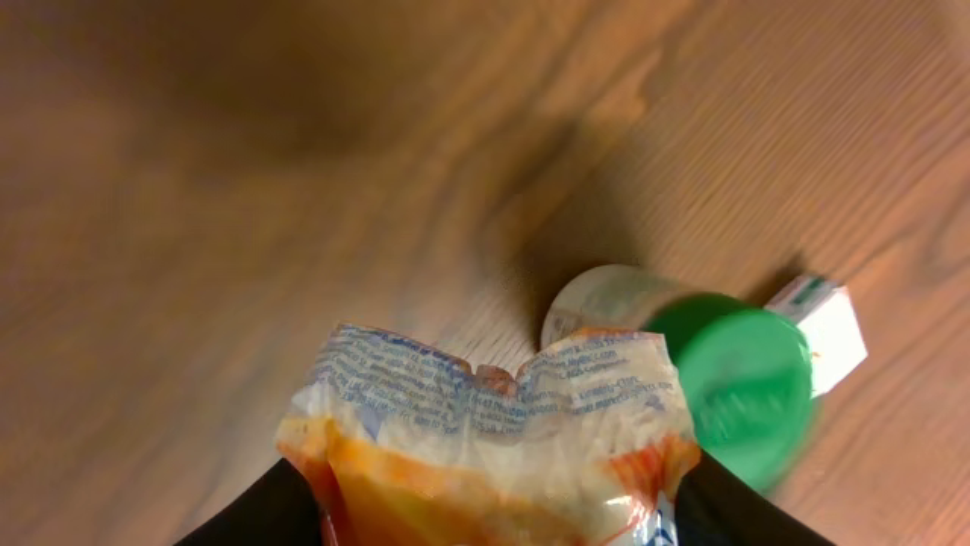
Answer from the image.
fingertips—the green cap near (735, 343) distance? That's about 10.1 cm.
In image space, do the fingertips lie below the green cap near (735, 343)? Yes.
